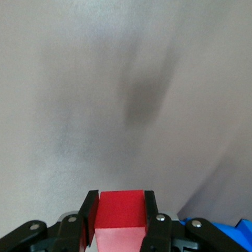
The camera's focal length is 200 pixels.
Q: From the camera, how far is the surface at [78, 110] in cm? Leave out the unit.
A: 23.1
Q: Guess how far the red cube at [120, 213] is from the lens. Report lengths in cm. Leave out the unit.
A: 14.3
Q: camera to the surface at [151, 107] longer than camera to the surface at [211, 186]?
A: no
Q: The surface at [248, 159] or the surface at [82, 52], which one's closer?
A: surface at [82, 52]
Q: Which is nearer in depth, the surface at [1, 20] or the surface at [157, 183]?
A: surface at [1, 20]
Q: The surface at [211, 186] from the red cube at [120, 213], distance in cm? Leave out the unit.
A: 19.9
